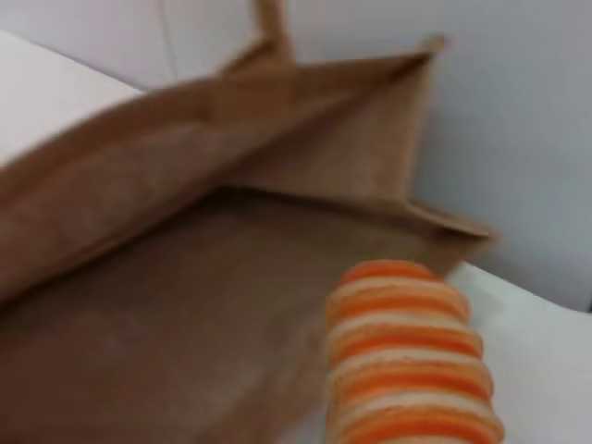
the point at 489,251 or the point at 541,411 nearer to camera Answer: the point at 541,411
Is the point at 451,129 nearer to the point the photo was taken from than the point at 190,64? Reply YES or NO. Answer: YES
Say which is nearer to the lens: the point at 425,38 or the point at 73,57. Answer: the point at 425,38
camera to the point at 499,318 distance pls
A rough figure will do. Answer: 36 cm
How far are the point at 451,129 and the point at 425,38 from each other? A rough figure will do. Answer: 6 cm
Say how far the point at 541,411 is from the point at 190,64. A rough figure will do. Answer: 38 cm
